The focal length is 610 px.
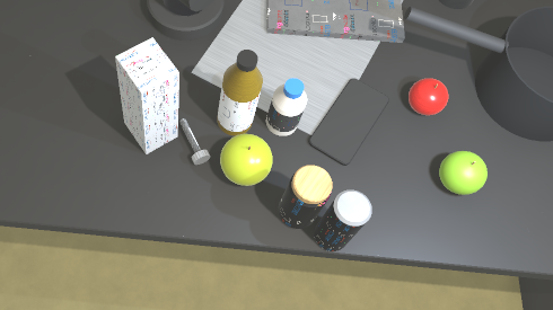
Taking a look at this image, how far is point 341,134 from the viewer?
1055 mm

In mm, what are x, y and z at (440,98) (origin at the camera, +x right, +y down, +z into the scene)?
(268, -94, 1061)

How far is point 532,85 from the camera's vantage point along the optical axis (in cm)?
116.3

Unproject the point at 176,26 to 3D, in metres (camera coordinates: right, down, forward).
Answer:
(-0.177, -0.229, 1.066)

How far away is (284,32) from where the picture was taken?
3.704 ft

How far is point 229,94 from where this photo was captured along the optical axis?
920mm

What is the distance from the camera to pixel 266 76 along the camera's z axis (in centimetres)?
109.2

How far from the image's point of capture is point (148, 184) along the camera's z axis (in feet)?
3.184

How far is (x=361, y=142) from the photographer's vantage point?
1055mm

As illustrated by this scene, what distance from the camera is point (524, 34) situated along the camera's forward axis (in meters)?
1.160

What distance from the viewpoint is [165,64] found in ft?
2.742

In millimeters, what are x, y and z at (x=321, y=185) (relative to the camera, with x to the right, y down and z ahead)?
(61, 43, 882)
